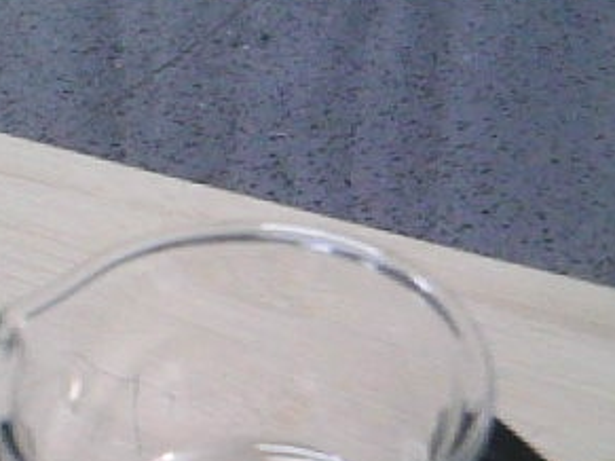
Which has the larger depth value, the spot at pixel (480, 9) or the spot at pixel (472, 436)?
the spot at pixel (480, 9)
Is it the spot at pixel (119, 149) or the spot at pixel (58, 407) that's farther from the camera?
the spot at pixel (119, 149)
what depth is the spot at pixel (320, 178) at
roughly 28.5 centimetres
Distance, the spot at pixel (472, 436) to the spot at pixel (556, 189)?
roughly 17.8 centimetres
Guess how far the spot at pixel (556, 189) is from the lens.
roughly 28.0 centimetres
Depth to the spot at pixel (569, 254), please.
roughly 25.4 centimetres
